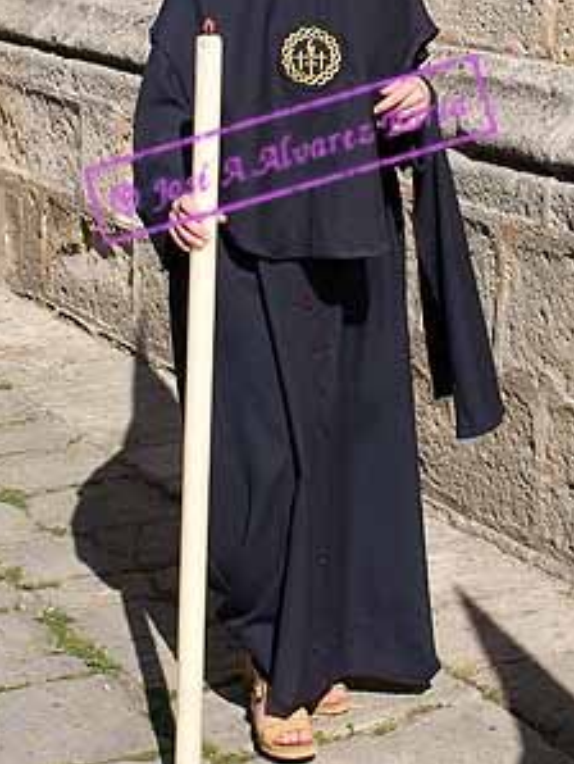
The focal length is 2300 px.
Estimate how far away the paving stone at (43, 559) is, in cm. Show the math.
Edge pixels: (4, 564), (84, 564)
Physical size ≈ 19.6 cm
Apparent size = 84 - 4 = 80 px
Distance = focal length * physical size / apparent size = 2300 * 19.6 / 80 = 563.5 cm
